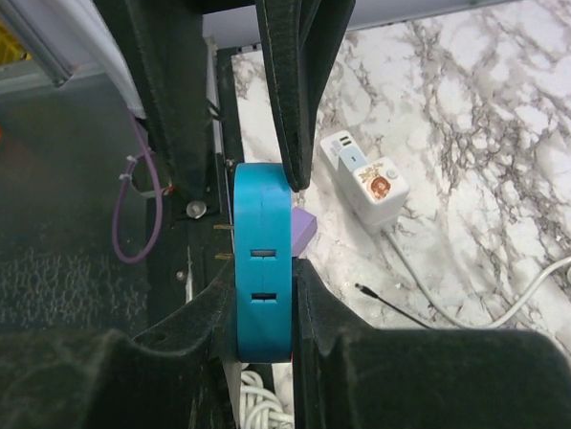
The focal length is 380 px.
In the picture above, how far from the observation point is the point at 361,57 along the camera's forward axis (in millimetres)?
668

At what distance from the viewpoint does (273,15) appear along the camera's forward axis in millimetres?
89

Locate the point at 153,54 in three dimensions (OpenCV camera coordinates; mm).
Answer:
(-35, -42, 99)

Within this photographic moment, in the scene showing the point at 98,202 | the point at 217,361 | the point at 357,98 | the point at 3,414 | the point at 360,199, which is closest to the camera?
the point at 3,414

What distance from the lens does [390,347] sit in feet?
0.11

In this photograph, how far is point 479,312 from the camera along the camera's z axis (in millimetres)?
455

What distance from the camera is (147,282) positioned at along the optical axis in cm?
52.0

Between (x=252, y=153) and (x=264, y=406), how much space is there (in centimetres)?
36.2

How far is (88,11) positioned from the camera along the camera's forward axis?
1.237ft

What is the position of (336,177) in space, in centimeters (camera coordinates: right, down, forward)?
(7.5, -5.4, 55.4)

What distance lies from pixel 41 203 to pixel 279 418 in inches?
19.47

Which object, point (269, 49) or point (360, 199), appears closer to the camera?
point (269, 49)

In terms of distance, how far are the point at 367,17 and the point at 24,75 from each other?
68.7cm

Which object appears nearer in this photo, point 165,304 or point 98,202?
point 165,304

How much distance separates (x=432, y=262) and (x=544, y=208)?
178 millimetres

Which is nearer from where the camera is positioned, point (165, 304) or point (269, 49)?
point (269, 49)

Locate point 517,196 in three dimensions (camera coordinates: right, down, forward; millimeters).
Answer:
(326, -25, 516)

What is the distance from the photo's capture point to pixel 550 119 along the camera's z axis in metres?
0.57

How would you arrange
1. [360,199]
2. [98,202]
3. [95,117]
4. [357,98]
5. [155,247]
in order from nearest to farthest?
[360,199] < [155,247] < [98,202] < [357,98] < [95,117]

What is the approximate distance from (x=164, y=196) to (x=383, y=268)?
0.34m

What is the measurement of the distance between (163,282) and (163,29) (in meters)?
0.46

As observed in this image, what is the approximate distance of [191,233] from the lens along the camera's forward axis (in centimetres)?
54.6

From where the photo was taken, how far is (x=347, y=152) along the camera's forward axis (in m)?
0.50
